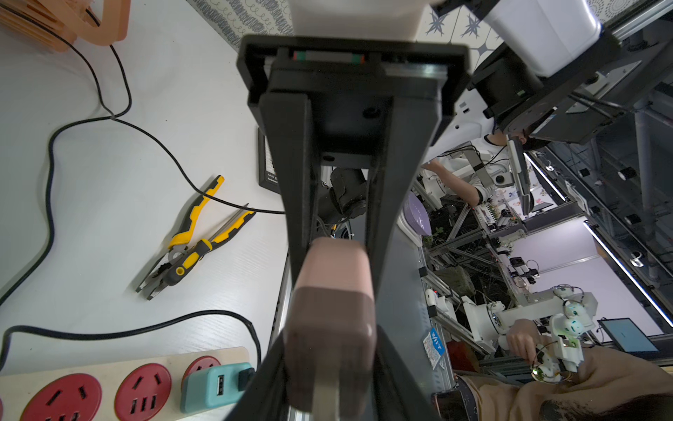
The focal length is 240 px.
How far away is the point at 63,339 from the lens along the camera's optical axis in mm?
188

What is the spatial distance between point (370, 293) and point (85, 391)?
0.230 m

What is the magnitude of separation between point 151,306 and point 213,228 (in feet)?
0.365

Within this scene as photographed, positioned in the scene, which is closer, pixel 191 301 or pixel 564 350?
pixel 191 301

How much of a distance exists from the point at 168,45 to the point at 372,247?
511mm

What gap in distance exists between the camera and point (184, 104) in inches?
15.05

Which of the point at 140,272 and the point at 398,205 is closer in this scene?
the point at 398,205

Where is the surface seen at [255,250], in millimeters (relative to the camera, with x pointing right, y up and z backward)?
(-117, -65, -360)

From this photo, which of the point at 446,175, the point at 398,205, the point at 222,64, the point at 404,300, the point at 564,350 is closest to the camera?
the point at 398,205

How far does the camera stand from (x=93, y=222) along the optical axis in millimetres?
233

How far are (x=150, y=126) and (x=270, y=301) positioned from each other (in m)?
0.281

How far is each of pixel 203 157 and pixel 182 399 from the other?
11.26 inches

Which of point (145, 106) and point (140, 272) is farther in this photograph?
point (145, 106)

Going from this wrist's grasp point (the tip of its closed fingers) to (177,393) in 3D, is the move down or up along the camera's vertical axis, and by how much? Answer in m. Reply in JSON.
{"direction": "down", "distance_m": 0.102}

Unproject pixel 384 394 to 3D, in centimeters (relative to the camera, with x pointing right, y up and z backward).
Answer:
(1.5, -5.2, -7.0)

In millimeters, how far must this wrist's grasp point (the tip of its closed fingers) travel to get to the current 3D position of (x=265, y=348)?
260

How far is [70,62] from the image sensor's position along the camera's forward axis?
0.919 ft

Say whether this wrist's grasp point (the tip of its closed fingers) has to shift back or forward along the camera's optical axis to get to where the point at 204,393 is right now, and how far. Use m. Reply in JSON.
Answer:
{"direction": "forward", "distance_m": 0.084}

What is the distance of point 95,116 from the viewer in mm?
276

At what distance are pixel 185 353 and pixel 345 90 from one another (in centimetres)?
25.5

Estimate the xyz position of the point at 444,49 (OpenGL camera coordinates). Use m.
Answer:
(0.042, 0.054, -0.088)

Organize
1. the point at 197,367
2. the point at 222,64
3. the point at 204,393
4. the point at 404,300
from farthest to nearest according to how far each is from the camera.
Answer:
the point at 404,300, the point at 222,64, the point at 197,367, the point at 204,393

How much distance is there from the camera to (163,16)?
43.4 centimetres

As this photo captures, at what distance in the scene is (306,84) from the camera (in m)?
0.098

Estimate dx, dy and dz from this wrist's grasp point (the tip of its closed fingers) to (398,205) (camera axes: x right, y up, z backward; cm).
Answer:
(2.8, 5.0, -0.4)

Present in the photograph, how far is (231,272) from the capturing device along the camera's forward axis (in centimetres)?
31.8

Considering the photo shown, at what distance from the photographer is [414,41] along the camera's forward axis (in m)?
0.096
